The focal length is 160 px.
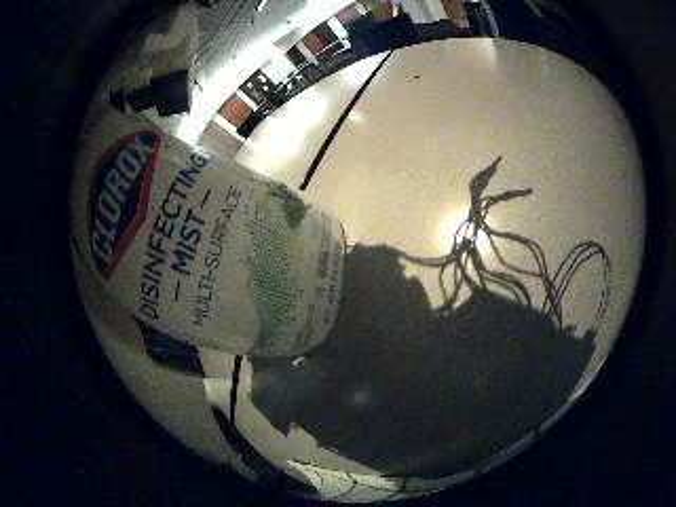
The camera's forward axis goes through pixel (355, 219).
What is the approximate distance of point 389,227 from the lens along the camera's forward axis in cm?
9.6

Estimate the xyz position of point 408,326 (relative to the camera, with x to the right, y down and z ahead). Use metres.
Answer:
(0.026, 0.057, 0.067)

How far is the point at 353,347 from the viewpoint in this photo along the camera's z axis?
73 mm

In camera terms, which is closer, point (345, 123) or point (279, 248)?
point (279, 248)

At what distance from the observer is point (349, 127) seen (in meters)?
0.17

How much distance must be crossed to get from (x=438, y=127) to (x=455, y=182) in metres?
0.06

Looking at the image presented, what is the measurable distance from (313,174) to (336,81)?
1.019ft

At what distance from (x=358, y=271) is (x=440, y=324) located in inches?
2.16

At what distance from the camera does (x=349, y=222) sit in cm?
11.3

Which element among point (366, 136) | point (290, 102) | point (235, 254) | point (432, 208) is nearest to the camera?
point (235, 254)

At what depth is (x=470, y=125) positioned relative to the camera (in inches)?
3.76

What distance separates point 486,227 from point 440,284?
3.8 centimetres

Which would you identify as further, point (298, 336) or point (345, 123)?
point (345, 123)

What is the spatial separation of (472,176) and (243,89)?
253.54 inches

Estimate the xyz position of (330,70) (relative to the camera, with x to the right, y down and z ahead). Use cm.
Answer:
(-72.0, -373.2, 324.1)

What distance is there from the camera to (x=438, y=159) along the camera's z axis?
98 millimetres

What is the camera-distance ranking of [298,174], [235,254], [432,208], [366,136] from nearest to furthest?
[235,254] < [432,208] < [366,136] < [298,174]

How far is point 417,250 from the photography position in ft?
0.27

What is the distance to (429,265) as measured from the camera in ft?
0.25

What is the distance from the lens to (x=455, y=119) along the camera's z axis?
4.12 inches

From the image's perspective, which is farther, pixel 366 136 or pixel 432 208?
pixel 366 136

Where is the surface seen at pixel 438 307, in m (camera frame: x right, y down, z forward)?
(0.039, 0.046, 0.064)

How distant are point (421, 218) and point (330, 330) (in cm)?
8.8
